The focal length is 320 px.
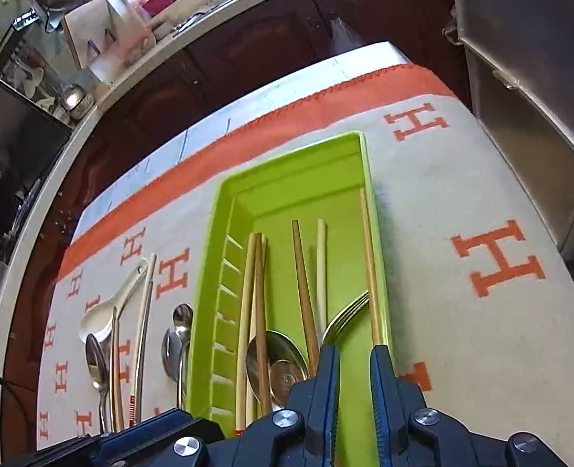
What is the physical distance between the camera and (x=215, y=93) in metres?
0.906

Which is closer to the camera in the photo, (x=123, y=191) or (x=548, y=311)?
(x=548, y=311)

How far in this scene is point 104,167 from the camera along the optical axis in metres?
0.870

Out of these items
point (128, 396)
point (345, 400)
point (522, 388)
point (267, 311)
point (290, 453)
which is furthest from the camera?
point (128, 396)

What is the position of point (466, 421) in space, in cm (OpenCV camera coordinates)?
(8.8, 9.5, 12.3)

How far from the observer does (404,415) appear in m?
0.072

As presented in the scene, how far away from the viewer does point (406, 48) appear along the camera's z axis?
0.798 metres

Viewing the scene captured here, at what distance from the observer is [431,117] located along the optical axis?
252 millimetres

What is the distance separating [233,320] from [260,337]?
0.028 m

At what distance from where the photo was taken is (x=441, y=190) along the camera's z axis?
8.15 inches

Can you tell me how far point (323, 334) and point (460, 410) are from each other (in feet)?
0.298

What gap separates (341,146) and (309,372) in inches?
5.98

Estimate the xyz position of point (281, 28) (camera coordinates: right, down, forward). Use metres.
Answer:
(-0.045, -0.569, 0.763)

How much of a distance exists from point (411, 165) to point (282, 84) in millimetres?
279

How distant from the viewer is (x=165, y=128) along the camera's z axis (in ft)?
3.219

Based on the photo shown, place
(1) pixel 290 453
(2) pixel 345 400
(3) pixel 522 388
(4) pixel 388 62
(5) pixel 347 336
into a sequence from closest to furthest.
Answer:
(1) pixel 290 453
(3) pixel 522 388
(2) pixel 345 400
(5) pixel 347 336
(4) pixel 388 62

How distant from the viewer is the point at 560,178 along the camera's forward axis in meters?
0.479

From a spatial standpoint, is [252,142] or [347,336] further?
[252,142]

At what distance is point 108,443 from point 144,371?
16.5 cm

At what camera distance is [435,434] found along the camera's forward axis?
0.060m

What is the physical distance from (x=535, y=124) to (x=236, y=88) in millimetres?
803

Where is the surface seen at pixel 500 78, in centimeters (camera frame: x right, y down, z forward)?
(44.3, -36.8, 54.0)

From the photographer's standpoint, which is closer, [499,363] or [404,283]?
[499,363]
